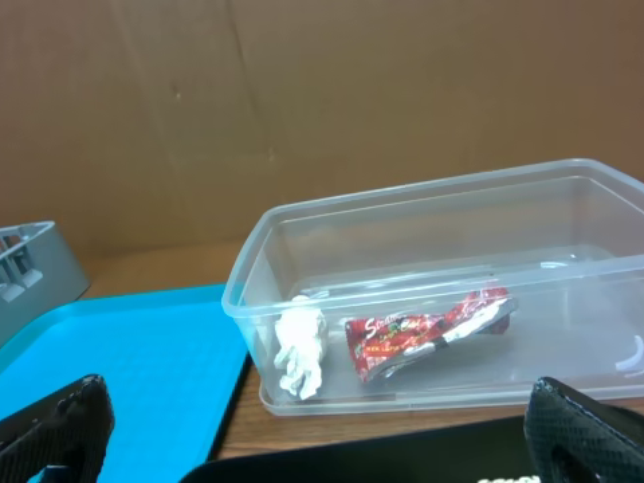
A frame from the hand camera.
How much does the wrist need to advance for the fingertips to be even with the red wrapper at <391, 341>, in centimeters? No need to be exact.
17 centimeters.
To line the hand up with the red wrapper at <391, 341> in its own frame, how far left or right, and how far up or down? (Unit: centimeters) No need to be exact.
Right 5 centimeters, then down 12 centimeters.
